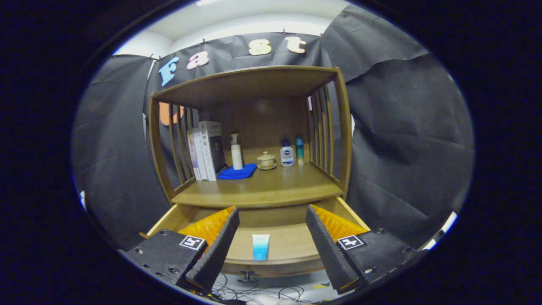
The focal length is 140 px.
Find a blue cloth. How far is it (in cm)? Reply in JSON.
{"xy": [230, 174], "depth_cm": 52.7}
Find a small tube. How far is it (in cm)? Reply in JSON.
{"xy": [260, 238], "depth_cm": 29.7}
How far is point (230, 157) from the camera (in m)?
0.648
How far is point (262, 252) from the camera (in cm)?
24.1
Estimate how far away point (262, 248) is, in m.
0.256
